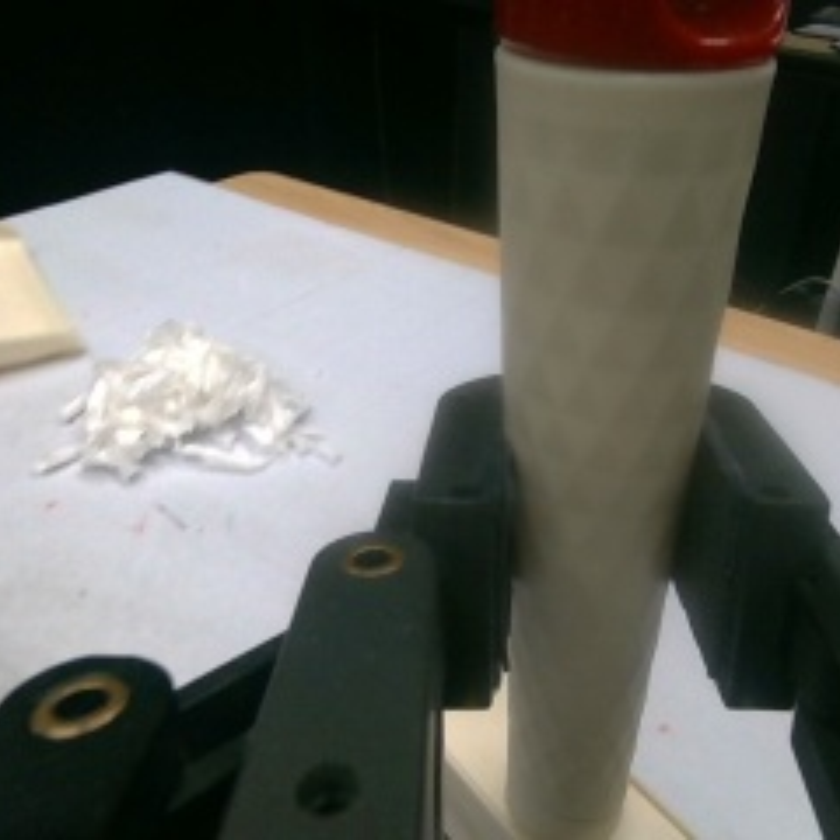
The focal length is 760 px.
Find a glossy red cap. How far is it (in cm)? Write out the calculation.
Pixel: (649, 43)
Edge pixels: (502, 35), (778, 35)
Span in the image = 778 - 502 = 276 px
Real span ≈ 2.2 cm
Depth = focal length · real span / span in the image = 760 · 2.2 / 276 = 6.1 cm
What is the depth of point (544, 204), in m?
0.07
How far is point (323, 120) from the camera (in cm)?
146.0
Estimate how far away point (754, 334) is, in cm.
52.0
